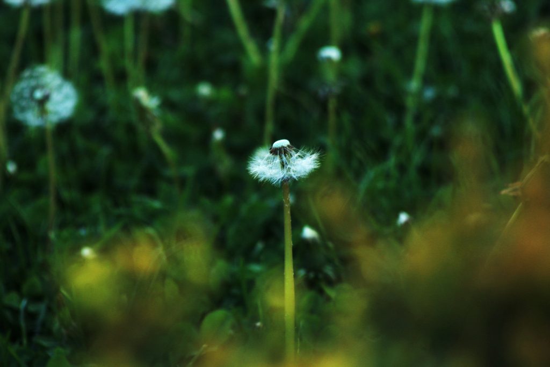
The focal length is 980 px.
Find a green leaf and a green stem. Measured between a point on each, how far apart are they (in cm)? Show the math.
Green leaf: pixel (216, 327), depth ≈ 65.1 cm
Green stem: pixel (288, 279), depth ≈ 53.6 cm
Offset in the image plane ≈ 6.3 cm
Depth offset = 65.1 - 53.6 = 11.5 cm
Distance = √(offset in the image plane² + depth offset²) = √(6.3² + 11.5²) = 13.1 cm
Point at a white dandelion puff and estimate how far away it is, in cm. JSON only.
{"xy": [282, 163], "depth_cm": 53.0}
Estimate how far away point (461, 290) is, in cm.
42.5
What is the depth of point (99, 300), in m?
0.661
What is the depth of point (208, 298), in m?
0.710
